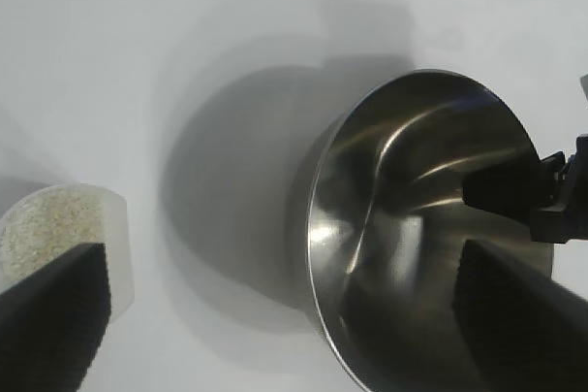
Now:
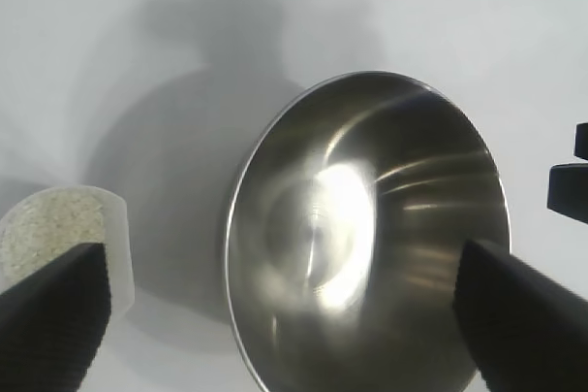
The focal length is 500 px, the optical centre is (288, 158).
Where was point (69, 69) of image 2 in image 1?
[70, 67]
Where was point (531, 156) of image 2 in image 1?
hidden
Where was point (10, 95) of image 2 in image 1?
[10, 93]
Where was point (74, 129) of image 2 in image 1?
[74, 127]
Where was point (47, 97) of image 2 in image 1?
[48, 95]
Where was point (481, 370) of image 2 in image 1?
on the gripper
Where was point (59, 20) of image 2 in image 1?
[60, 18]
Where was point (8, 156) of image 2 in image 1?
[8, 155]
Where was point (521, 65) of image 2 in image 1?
[526, 64]
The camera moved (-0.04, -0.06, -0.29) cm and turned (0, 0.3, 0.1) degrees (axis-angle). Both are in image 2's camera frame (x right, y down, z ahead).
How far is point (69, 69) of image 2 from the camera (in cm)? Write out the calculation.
In image 1: (70, 67)
Lens distortion: small
Corrected for the turn = (70, 67) rotated by (0, -0.3, -0.1) degrees = (67, 67)
Disparity in x = 67 - 69 = -2 px, too small to triangulate
Depth: about 31.5 cm
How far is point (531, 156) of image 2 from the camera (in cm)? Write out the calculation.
In image 1: hidden, so can't triangulate
Depth: about 50.8 cm
